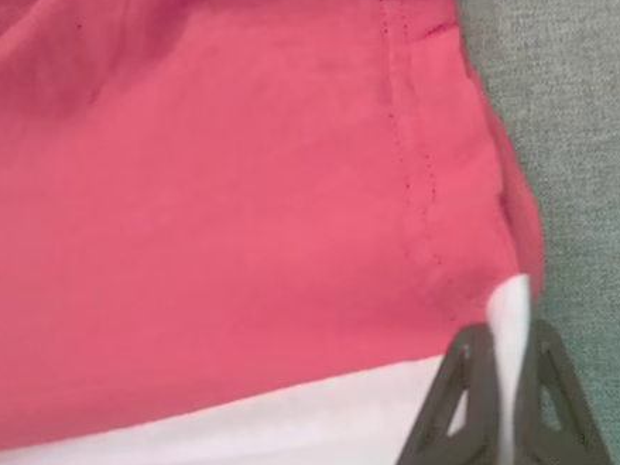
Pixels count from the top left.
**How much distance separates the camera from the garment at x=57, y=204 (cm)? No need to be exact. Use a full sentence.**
The camera sees the garment at x=57, y=204 at a depth of 21 centimetres.

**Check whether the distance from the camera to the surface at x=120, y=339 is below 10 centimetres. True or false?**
False.

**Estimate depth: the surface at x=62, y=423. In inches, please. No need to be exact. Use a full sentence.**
Seen from the camera, the surface at x=62, y=423 lies at a depth of 7 inches.

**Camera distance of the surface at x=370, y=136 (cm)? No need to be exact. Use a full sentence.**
Relative to the camera, the surface at x=370, y=136 sits at a depth of 17 centimetres.

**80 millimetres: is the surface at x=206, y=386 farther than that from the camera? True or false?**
True.

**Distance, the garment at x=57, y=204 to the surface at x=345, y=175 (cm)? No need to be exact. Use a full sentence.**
Going straight from the garment at x=57, y=204 to the surface at x=345, y=175 covers 8 centimetres.

